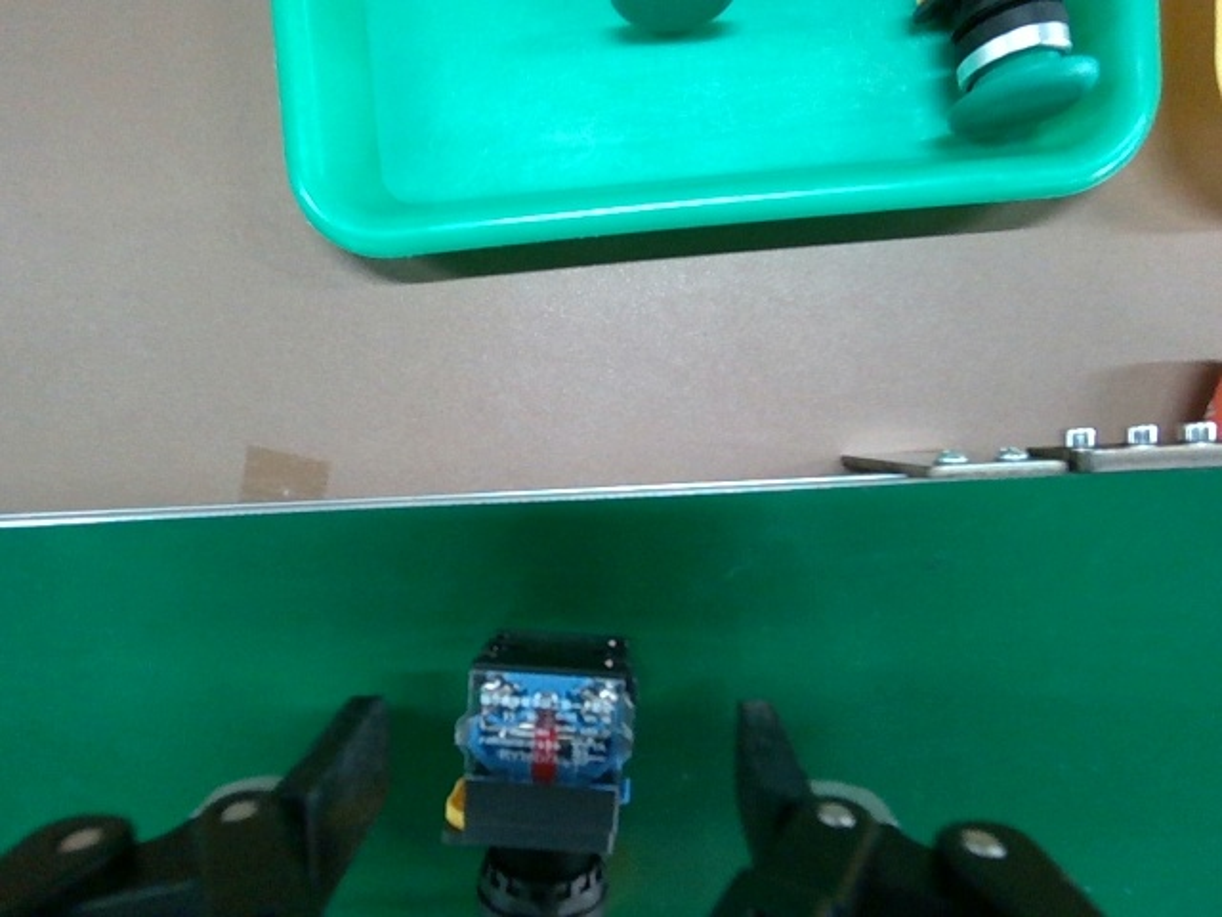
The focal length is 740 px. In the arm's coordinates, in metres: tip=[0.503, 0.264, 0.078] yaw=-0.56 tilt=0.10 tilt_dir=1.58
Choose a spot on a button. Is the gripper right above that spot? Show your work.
Button: at (545, 736)
Going straight down, the gripper lands at: (567, 731)
Offset right in the picture ~ -0.002 m
Offset up in the picture ~ 0.008 m
Picture right, in the arm's axes = (cos(yaw), sin(yaw)) = (cos(-0.56), sin(-0.56)) = (0.847, -0.531)
Picture up, in the arm's axes = (-sin(yaw), cos(yaw)) = (0.531, 0.847)
Move = offset right * picture right + offset up * picture up = -0.002 * (0.847, -0.531) + 0.008 * (0.531, 0.847) = (0.003, 0.008) m
New position = tip + move = (0.503, 0.264) + (0.003, 0.008) = (0.506, 0.272) m
Length of the move = sqrt(0.003**2 + 0.008**2) = 0.009 m
Lined up (within 0.02 m)? 0.009 < 0.02, so yes
